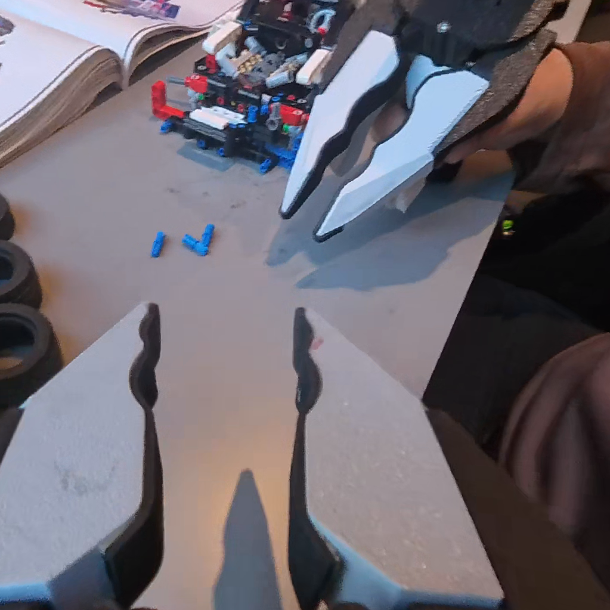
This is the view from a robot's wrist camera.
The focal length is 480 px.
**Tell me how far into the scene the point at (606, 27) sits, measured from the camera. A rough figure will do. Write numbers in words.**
One hundred sixteen centimetres

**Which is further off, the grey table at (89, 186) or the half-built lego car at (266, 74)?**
The half-built lego car

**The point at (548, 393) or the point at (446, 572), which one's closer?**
The point at (446, 572)

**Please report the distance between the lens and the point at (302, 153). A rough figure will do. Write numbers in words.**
Twenty-six centimetres

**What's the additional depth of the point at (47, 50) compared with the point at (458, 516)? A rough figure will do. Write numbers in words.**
Twenty-five centimetres

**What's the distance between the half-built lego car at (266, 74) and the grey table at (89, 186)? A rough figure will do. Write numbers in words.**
Fifteen centimetres

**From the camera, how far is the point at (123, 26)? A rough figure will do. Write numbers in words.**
Thirty-eight centimetres

